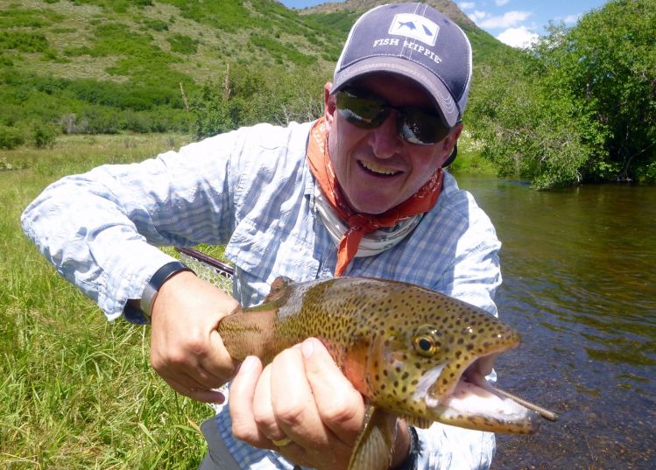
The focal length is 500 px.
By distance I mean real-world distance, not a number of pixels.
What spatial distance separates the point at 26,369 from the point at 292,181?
253 cm

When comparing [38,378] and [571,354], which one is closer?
[38,378]

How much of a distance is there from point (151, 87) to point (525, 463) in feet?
194

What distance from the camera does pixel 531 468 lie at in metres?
4.67

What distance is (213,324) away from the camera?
1.75 meters

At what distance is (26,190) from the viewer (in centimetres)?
1109

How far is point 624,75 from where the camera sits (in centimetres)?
2378

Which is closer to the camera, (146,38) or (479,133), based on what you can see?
(479,133)

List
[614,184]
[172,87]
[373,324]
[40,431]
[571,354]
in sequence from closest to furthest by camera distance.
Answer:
[373,324], [40,431], [571,354], [614,184], [172,87]

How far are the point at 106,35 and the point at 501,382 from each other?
251ft

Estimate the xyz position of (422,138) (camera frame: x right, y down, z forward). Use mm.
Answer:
(407, -414, 2148)

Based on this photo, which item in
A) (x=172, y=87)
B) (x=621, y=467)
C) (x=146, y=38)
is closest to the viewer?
(x=621, y=467)

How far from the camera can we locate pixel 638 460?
4.74 metres

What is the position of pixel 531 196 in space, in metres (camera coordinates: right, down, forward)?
(8.17, -1.55, 20.08)

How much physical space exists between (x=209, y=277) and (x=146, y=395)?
106cm

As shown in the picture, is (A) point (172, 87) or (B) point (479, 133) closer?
(B) point (479, 133)

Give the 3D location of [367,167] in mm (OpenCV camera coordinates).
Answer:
(177, -304, 2248)

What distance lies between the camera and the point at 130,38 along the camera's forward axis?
228 ft

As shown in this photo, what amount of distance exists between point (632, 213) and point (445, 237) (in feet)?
53.3

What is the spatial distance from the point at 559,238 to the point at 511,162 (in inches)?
526

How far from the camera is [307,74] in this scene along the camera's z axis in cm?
3919

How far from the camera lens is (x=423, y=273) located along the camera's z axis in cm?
233

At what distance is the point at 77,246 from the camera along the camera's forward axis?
2.01 m
